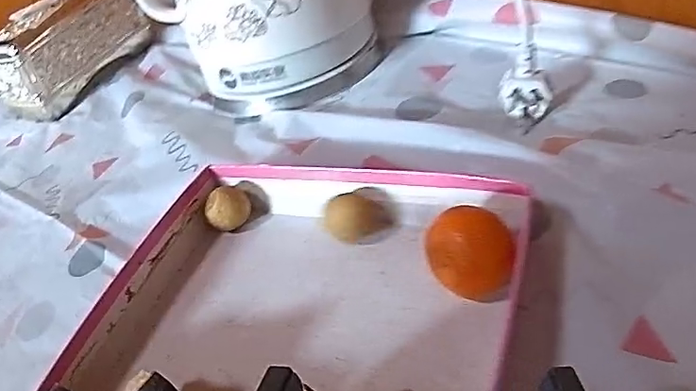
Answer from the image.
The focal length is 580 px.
If a sideways scanning beam hits the orange at (470, 248) after the small tan round fruit at (349, 214), is it travelling toward the right or left?
Answer: right
Which way would you flick the small tan round fruit at (349, 214), right or left from the camera's view, to widen its gap to the orange at (470, 248)?
Answer: left
